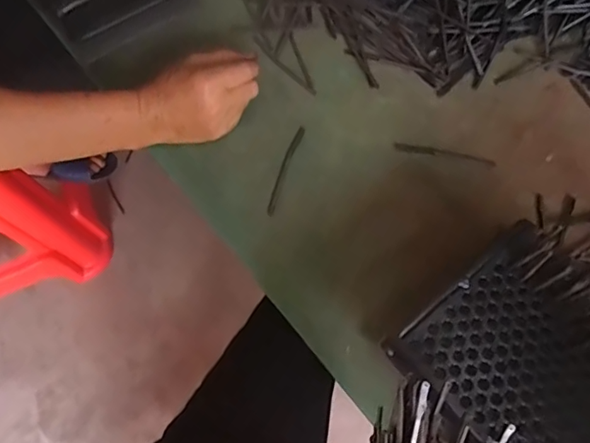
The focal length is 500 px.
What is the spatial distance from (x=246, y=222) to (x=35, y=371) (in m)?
0.844

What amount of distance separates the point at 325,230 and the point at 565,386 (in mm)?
223

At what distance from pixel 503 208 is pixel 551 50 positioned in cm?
19.5

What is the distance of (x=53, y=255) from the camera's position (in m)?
0.970

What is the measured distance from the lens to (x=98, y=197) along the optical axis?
1036 mm

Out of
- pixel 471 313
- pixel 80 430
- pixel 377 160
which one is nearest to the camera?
pixel 471 313

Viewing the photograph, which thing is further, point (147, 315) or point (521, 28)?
point (147, 315)

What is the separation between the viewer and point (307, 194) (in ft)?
1.558

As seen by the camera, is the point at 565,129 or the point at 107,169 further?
the point at 107,169

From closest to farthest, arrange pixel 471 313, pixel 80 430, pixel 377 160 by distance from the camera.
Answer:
pixel 471 313 < pixel 377 160 < pixel 80 430

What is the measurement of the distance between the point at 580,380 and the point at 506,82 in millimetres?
308

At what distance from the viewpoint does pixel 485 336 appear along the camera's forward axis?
0.351m

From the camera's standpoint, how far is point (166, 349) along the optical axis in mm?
1015

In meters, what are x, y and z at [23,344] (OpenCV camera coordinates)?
(-0.569, 0.258, 1.056)

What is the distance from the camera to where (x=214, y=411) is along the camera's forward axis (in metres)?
0.493

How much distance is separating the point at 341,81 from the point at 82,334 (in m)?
0.772

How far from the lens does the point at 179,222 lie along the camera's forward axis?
1060 millimetres

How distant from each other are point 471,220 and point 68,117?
36.7cm

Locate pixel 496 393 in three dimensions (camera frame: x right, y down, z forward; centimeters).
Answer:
(13.5, 11.5, 33.7)

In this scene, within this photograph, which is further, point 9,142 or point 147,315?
point 147,315

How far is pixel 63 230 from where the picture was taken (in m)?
0.936

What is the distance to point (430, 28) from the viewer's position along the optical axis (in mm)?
530

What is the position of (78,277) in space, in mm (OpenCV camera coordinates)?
(-446, 115, 1039)
